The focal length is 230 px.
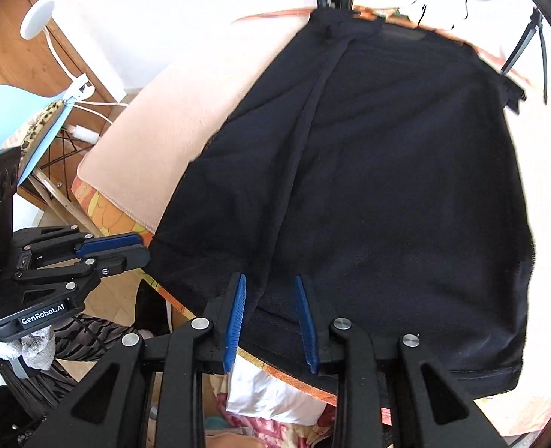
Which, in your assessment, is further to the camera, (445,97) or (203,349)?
(445,97)

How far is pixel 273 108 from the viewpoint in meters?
0.19

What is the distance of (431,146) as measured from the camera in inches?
5.57

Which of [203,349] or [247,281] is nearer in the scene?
[203,349]

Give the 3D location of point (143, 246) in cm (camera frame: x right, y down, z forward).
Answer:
(-9.6, 1.7, 14.8)

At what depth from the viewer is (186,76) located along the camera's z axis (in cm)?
30.5

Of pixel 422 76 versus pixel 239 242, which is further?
pixel 422 76

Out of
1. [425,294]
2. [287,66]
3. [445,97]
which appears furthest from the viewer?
[287,66]

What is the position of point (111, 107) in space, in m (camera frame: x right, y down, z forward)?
(-1.087, -0.777, 1.095)

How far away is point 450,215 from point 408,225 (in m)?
0.04

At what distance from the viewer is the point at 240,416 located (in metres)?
0.36

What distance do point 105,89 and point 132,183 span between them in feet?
4.97

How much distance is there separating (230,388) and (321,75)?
1.834ft

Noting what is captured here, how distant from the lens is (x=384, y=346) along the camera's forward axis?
0.07m

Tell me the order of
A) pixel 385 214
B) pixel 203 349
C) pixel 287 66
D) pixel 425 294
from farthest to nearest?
pixel 287 66 → pixel 385 214 → pixel 425 294 → pixel 203 349

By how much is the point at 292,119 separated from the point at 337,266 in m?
0.13

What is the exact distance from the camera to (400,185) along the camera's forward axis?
0.14 meters

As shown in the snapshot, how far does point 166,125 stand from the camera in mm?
243

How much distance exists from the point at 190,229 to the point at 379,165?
0.14m

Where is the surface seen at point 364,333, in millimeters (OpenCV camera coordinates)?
(32, 39, 71)

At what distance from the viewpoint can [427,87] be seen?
0.17 meters

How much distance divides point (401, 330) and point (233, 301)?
0.09 meters

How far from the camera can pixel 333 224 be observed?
0.447ft
